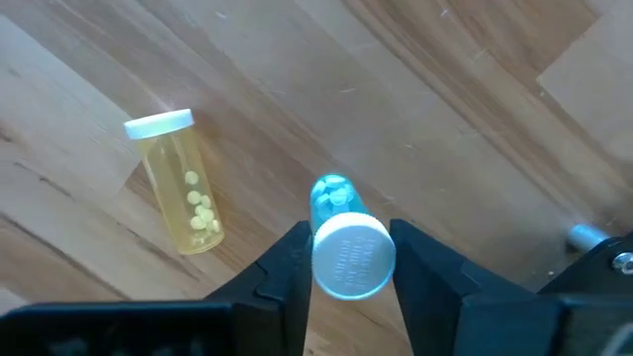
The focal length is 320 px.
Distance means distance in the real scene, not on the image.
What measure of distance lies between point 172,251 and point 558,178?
0.203m

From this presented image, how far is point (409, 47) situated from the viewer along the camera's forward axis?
0.143 meters

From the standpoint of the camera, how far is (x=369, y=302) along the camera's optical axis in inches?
7.06

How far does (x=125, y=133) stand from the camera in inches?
6.13

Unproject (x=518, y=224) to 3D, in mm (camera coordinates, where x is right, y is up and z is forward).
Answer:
(101, -24, 165)

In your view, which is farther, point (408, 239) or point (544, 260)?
point (544, 260)

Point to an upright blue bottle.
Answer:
(339, 213)

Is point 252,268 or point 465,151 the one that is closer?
point 252,268

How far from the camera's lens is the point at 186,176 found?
160 millimetres

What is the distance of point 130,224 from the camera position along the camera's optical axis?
0.554 ft

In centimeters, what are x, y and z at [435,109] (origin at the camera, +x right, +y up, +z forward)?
(5.3, 3.3, 15.0)

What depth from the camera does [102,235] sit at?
0.171 metres

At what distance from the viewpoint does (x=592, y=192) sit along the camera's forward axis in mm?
158

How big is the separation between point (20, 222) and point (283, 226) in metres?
0.142

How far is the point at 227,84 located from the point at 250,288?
0.113 meters

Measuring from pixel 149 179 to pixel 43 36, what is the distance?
78 millimetres

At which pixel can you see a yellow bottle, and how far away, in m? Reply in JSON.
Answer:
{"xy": [183, 183], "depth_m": 0.161}

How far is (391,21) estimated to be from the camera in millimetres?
141

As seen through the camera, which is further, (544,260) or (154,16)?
(544,260)
